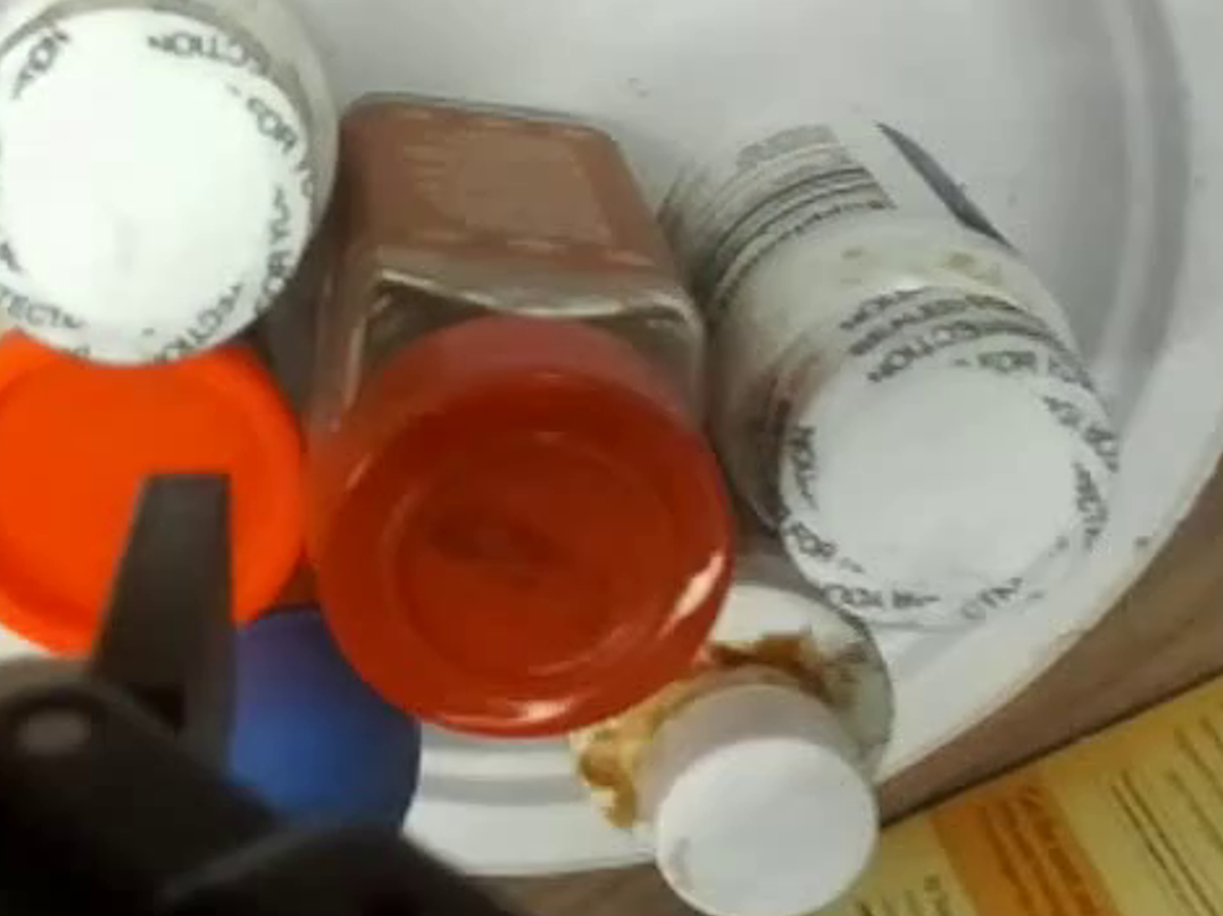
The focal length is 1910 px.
**Set the gripper width for the lid located at [516, 469]: how wide is it (cm)? Answer in a sentence.**
The lid located at [516, 469] has a width of 4.4 cm.

**How far away does the lid located at [516, 469] sit from the point where this was shot (cm)? Answer in a sentence.**
Looking through the camera, the lid located at [516, 469] is about 19.9 cm away.

